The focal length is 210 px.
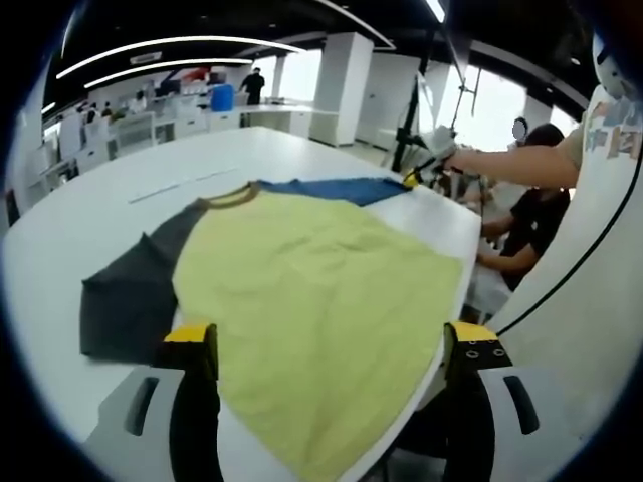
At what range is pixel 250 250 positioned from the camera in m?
0.27

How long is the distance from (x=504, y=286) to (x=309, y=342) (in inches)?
30.86

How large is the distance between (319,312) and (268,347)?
0.07 metres

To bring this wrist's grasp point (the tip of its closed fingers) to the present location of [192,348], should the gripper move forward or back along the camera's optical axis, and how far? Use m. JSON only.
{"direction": "back", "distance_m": 0.051}

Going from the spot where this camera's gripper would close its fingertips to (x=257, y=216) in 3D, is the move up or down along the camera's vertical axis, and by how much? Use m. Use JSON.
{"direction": "up", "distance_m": 0.085}

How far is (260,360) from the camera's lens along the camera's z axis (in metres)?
0.16

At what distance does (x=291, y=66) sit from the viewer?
172.62 inches

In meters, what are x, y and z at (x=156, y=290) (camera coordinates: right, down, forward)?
(-0.204, 0.062, 0.183)

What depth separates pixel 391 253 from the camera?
320 millimetres

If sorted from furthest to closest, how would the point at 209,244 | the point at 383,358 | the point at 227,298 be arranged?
the point at 209,244 → the point at 227,298 → the point at 383,358

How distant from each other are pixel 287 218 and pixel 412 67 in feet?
16.47

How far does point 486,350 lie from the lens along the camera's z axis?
6.9 cm

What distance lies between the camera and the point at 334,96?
3548mm

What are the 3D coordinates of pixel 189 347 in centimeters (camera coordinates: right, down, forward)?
(-6.5, 5.1, 7.3)

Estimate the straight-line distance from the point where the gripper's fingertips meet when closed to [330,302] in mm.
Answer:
109

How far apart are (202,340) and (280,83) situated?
6477 millimetres

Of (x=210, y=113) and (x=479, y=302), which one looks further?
(x=210, y=113)

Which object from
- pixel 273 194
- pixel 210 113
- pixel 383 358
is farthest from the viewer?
pixel 210 113

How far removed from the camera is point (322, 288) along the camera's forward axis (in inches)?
9.65

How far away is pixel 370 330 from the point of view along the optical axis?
0.684 ft

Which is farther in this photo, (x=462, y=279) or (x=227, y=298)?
(x=462, y=279)

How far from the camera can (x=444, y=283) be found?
0.28 meters

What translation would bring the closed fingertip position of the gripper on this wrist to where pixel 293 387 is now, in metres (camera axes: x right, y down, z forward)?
(-0.028, 0.078, 0.024)

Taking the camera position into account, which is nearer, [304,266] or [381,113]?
[304,266]

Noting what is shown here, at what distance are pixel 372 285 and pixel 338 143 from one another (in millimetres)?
4281

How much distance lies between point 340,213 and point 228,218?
0.633ft

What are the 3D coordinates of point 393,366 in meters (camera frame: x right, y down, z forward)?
(0.063, 0.127, 0.177)
